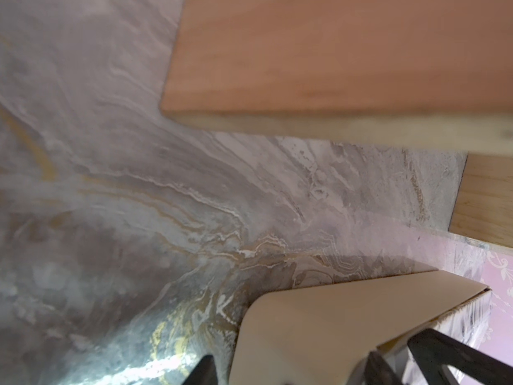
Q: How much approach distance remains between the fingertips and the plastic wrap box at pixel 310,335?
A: 0.6 in.
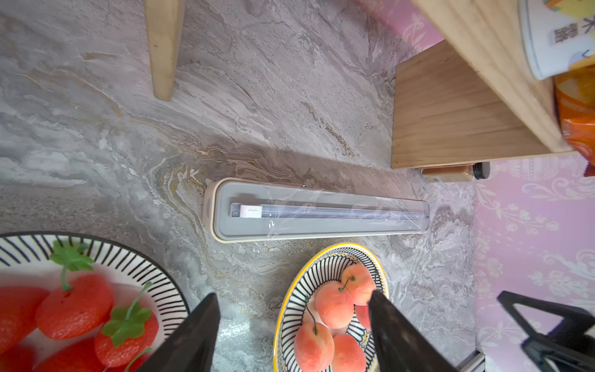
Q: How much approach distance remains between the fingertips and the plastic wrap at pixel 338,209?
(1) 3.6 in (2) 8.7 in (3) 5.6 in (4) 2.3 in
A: (3) 5.6 in
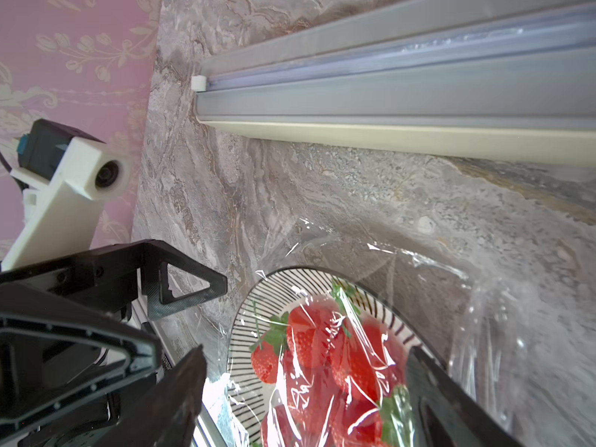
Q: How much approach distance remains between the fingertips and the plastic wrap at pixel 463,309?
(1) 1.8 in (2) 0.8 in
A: (1) 1.8 in
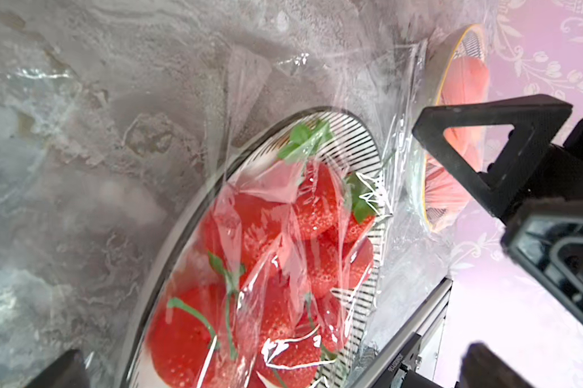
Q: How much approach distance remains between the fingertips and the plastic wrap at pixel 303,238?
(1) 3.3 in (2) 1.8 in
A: (1) 3.3 in
